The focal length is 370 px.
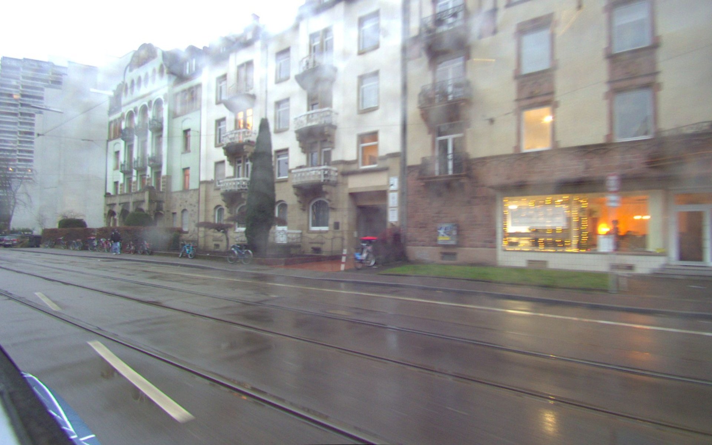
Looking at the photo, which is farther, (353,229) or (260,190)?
(353,229)

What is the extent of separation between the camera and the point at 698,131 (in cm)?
1312

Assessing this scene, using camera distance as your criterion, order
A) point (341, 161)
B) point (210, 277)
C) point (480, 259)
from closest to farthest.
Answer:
point (210, 277) → point (480, 259) → point (341, 161)

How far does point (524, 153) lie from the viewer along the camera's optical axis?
1658 cm

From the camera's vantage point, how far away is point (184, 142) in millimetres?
34278

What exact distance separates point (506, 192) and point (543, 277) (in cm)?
625

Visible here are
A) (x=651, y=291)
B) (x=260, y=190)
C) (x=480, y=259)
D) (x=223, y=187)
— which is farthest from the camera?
(x=223, y=187)

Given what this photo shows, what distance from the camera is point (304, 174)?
2291 cm

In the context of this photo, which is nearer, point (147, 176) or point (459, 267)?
point (459, 267)

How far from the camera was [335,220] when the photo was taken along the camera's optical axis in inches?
885

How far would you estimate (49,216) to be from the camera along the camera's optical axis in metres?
62.1

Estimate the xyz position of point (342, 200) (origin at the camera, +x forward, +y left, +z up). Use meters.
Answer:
(22.34, 0.51, 1.22)

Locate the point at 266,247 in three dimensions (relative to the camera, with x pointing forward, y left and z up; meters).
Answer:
(19.53, 4.43, -1.37)

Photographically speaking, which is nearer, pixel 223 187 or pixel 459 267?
pixel 459 267

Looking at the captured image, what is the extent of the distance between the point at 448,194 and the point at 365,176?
506 cm

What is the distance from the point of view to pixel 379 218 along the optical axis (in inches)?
987

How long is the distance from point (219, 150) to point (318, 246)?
13.7 meters

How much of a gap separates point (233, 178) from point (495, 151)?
1964cm

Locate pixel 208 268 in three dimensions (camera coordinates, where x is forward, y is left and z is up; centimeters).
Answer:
(1730, 665, -216)

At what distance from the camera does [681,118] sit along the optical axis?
1350 centimetres

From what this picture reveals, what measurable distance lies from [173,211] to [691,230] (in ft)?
120

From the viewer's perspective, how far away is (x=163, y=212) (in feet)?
113

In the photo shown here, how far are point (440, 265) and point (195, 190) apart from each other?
24568 millimetres
